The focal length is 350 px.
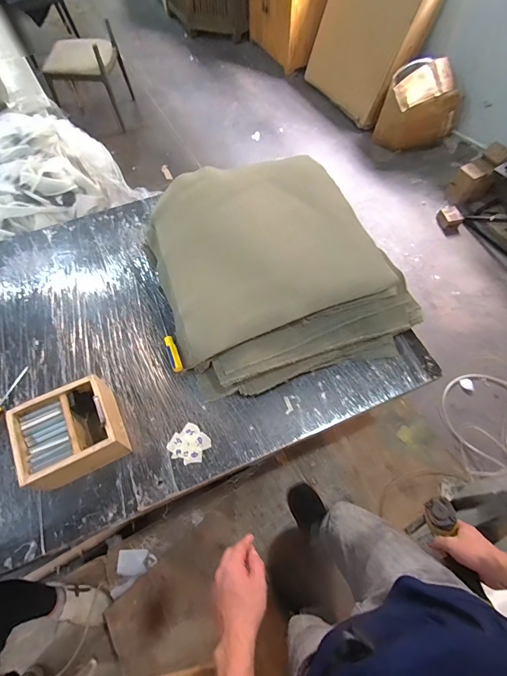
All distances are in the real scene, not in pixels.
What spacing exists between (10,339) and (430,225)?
2457mm

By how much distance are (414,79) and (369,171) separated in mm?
565

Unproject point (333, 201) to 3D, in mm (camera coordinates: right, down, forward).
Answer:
(246, -423, 1083)

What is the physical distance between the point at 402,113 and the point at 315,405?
7.677 ft

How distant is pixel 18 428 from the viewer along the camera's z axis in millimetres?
794

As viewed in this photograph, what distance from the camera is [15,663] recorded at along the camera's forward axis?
1.130m

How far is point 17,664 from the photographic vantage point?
1.133 meters

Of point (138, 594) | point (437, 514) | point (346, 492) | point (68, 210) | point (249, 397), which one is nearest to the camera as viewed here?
point (437, 514)

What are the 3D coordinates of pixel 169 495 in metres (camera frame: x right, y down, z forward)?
(-0.209, 0.392, 0.852)

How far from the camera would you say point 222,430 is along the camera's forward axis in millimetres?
927

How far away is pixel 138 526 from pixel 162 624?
0.400 metres

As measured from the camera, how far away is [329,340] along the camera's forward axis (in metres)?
0.965

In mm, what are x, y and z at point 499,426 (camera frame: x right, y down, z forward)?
(1209, 437, 1740)

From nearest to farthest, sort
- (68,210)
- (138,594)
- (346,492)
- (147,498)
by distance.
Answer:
(147,498) < (138,594) < (346,492) < (68,210)

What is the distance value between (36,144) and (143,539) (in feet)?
5.855

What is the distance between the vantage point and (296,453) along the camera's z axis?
1.366m

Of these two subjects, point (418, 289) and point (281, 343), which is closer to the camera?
point (281, 343)

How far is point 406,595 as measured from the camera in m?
0.465

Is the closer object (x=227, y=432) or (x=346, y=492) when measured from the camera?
(x=227, y=432)

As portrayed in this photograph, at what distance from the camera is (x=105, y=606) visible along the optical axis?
1206 millimetres

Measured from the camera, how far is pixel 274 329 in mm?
927

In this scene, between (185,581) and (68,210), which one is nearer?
(185,581)

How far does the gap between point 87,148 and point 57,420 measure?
1.518 meters
